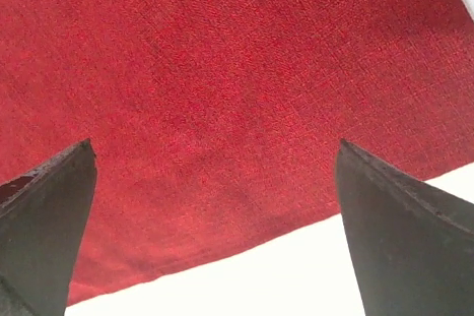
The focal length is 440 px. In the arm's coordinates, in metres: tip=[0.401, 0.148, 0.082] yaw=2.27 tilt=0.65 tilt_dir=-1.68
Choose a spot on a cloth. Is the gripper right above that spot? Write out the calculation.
Cloth: pixel (195, 10)
Spot straight below the gripper: (282, 80)
Error right in the image: about -0.045 m
Error up in the image: about 0.029 m
Image right, in the arm's axes = (cos(yaw), sin(yaw)) = (cos(2.27), sin(2.27)) = (-0.644, 0.765)
Image up, in the arm's axes = (-sin(yaw), cos(yaw)) = (-0.765, -0.644)
Move = error right * image right + error up * image up = -0.045 * (-0.644, 0.765) + 0.029 * (-0.765, -0.644) = (0.007, -0.053) m
Goal = tip + move = (0.401, 0.148) + (0.007, -0.053) = (0.408, 0.095) m
Distance to move = sqrt(0.007^2 + (-0.053)^2) = 0.053 m
Lined up (within 0.02 m)? 0.053 >= 0.02, so no
